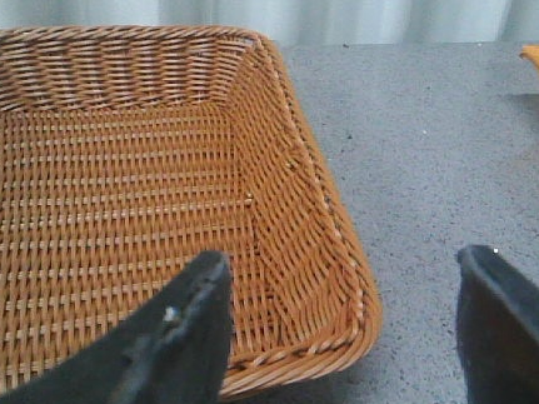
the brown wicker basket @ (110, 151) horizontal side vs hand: Left.
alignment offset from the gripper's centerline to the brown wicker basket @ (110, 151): Left 16.0 cm, down 8.6 cm.
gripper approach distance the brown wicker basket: 31.3 cm.
